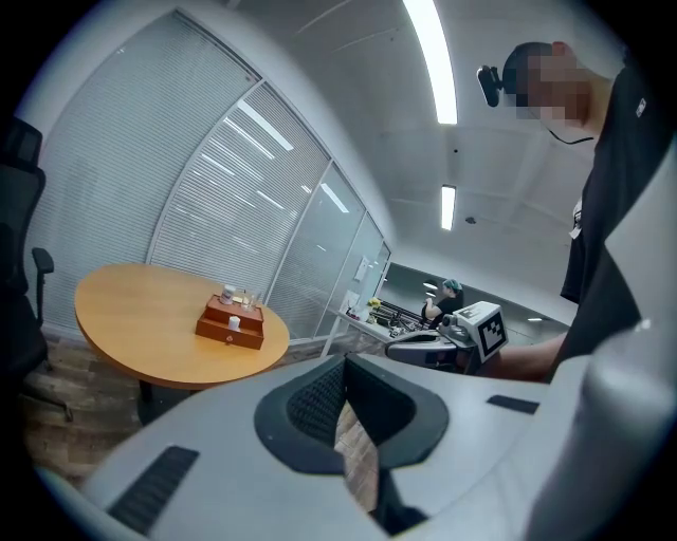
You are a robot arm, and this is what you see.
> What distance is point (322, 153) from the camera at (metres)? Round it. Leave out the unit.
1.5
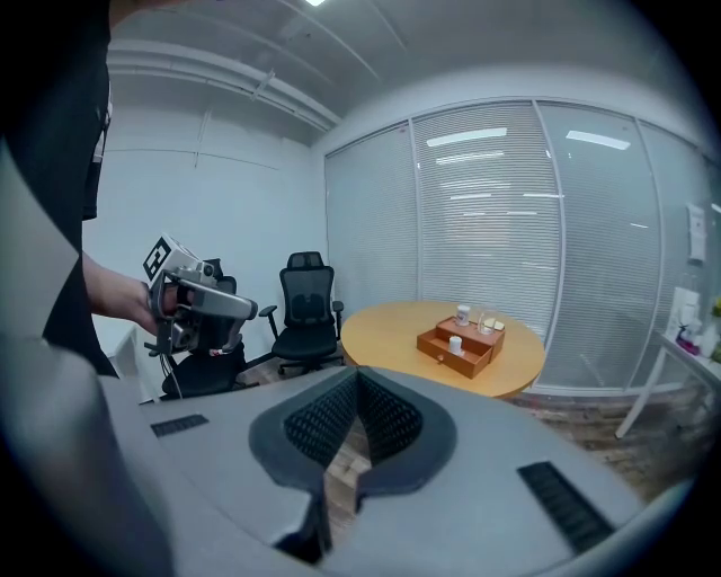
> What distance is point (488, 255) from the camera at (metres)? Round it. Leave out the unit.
1.1
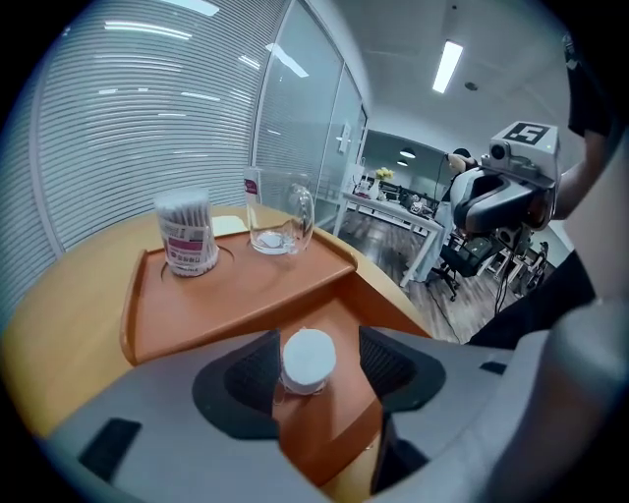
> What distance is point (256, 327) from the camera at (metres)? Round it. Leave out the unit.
0.1
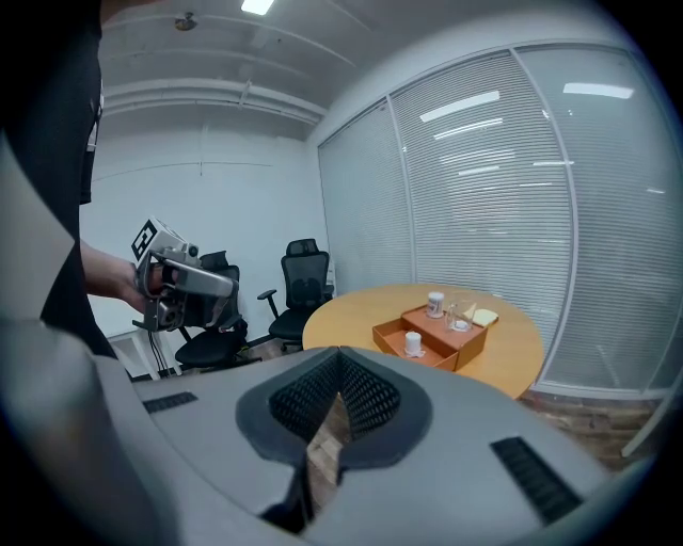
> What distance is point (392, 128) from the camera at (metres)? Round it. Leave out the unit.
1.1
